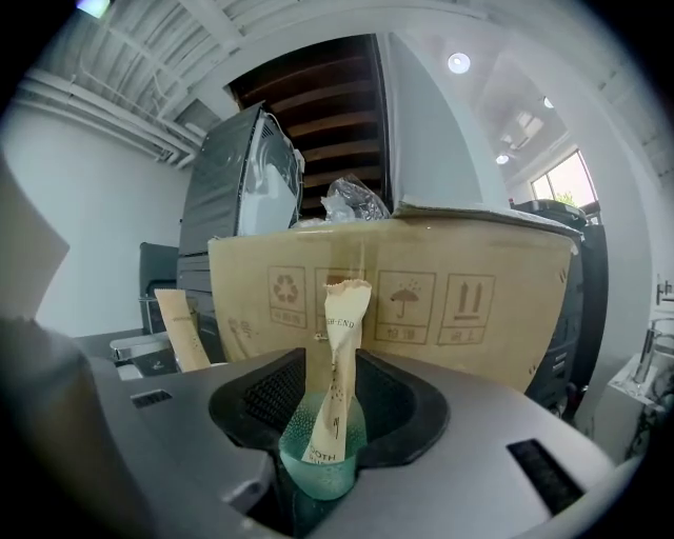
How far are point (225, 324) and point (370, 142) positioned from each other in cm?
173.0

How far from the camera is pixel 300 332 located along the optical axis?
0.167 m

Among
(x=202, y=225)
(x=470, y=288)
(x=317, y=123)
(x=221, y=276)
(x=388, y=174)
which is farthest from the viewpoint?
(x=388, y=174)

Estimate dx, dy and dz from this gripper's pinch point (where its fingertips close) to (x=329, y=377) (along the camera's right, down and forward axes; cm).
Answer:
(-0.2, 7.3, 5.7)

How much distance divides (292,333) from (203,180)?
3.032 ft

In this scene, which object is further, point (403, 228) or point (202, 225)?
point (202, 225)

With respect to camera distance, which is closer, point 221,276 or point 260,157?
point 221,276

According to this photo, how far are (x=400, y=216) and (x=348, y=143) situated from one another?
5.462ft

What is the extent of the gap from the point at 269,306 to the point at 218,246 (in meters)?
0.129

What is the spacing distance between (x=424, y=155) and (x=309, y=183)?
1.278 m

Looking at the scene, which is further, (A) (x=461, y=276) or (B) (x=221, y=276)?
(B) (x=221, y=276)

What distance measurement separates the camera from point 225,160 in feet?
1.897

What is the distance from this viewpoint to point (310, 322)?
161mm

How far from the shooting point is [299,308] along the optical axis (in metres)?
0.164

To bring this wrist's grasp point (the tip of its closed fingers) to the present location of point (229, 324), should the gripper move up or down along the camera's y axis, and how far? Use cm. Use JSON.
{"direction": "down", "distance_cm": 3.6}

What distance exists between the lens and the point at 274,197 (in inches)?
27.30

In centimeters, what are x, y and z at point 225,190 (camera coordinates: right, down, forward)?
(-47.8, -34.2, 56.6)

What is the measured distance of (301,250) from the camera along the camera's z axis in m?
0.156

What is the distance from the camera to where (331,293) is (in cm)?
11.8

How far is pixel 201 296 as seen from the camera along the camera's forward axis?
0.582 meters

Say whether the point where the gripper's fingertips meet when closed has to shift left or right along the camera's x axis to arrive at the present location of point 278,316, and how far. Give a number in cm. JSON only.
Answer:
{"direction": "left", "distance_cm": 6.0}

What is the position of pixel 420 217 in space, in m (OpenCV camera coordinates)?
(0.069, -0.042, 0.118)

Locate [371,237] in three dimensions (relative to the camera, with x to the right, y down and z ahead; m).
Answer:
(0.030, -0.027, 0.132)

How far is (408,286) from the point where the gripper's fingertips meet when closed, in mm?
80

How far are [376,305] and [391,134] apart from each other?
6.178ft

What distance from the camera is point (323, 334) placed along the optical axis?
15.8 cm

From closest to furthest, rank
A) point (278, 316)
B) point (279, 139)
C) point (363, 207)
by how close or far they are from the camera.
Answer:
1. point (278, 316)
2. point (363, 207)
3. point (279, 139)
